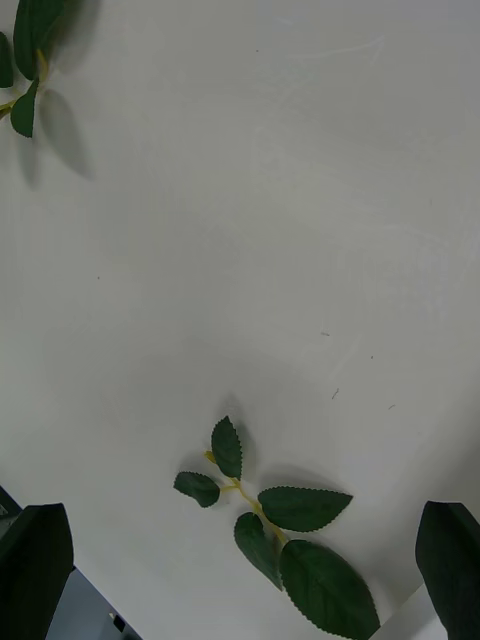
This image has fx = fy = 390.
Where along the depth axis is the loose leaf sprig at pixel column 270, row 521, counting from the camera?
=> 24.7 centimeters
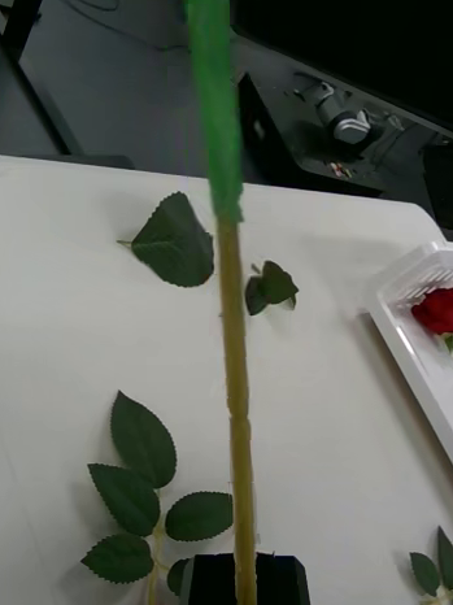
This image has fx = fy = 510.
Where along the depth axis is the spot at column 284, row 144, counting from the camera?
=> 214.5 centimeters
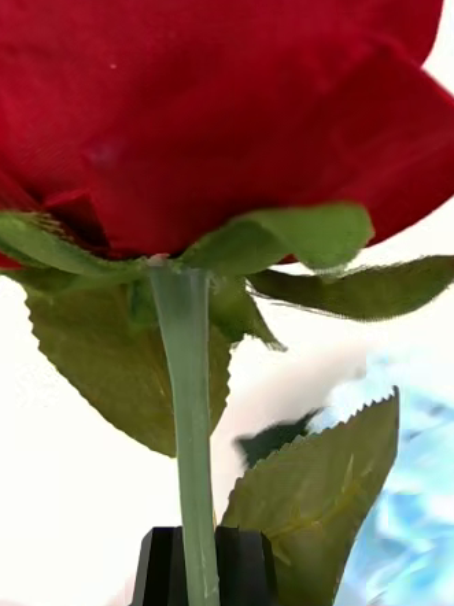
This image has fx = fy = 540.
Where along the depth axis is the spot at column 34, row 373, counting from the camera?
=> 27.9 centimeters
